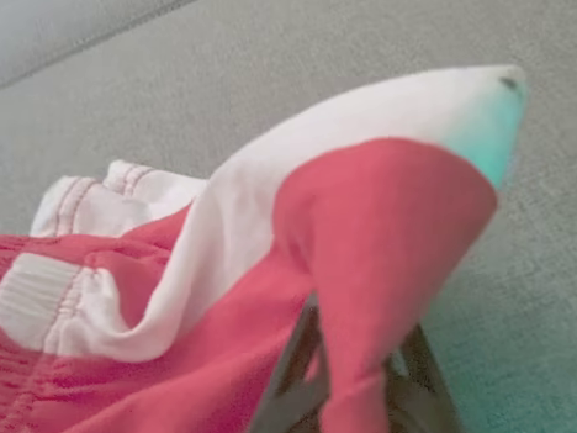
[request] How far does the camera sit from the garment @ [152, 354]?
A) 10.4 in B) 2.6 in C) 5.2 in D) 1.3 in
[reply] C)
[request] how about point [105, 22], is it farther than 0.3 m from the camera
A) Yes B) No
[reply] A)
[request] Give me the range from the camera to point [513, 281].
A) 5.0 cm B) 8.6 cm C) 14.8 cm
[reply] C)
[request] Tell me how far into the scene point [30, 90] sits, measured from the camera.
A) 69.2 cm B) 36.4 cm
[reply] B)
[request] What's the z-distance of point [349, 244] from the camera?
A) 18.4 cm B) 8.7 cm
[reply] B)
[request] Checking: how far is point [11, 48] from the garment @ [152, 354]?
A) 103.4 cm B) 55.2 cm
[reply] B)
